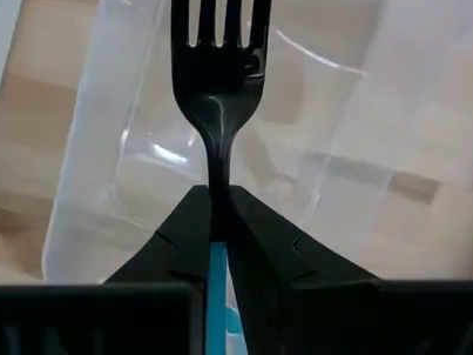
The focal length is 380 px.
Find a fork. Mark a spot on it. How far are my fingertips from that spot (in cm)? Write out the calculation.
Where the fingertips would meet: at (225, 204), depth ≈ 10.9 cm
Fork: at (217, 71), depth ≈ 9.9 cm
Ahead = object depth − fingertip depth = 9.9 − 10.9 = -1.0 cm
Right of the fingertips ≈ -0.3 cm
Down from the fingertips ≈ -3.6 cm
Straight-line distance = √(ahead² + right² + down²) = √((-1.0)² + (-0.3)² + (-3.6)²) = 3.7 cm
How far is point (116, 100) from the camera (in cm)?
22.6
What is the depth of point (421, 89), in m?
0.212
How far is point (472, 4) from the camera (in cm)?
20.0
